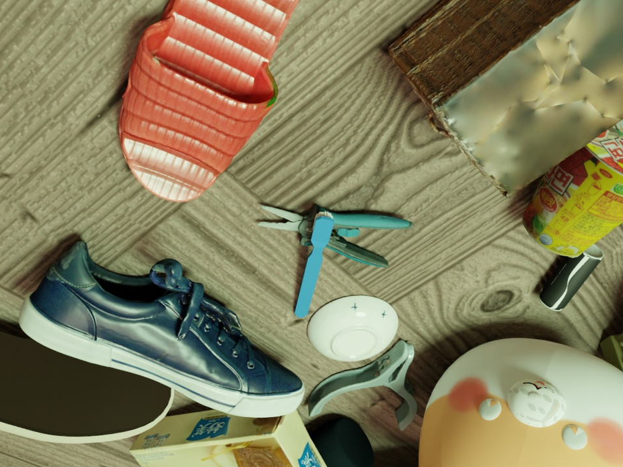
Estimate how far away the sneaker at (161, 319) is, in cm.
58.7
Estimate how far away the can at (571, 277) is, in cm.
64.5
